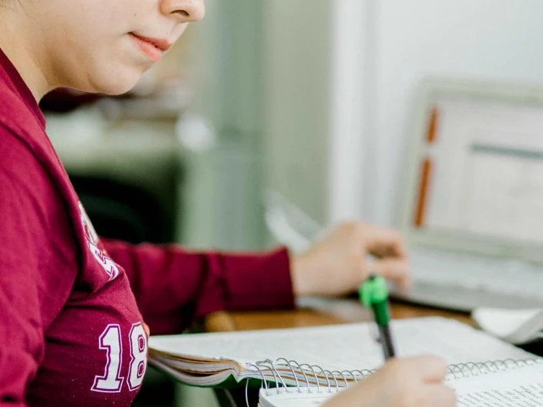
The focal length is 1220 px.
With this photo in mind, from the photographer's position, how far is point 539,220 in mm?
1392

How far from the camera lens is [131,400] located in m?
0.92

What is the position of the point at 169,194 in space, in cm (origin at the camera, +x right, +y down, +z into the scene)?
(-23, -2, 283)

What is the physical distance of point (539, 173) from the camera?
140cm

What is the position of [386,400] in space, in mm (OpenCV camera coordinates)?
(66, 112, 699)

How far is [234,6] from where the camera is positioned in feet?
8.66

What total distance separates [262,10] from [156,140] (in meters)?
0.53

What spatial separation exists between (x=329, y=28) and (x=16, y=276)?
0.92 metres

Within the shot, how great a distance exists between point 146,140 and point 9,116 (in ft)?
7.03

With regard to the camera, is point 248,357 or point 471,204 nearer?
point 248,357

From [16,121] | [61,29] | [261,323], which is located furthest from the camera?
[261,323]

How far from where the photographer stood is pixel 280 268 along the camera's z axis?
49.8 inches

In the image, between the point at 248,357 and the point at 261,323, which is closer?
the point at 248,357

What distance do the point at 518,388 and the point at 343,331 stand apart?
26cm

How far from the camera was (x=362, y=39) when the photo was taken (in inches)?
60.7

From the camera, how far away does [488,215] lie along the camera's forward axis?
1.43 meters

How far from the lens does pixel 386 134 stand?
155 centimetres

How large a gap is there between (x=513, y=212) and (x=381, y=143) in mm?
218

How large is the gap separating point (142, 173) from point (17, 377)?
84.3 inches

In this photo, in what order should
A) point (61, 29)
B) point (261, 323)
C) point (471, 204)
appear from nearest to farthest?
point (61, 29) → point (261, 323) → point (471, 204)

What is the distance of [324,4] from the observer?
1.62 m

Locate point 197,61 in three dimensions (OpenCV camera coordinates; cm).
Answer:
(-19, -37, 316)
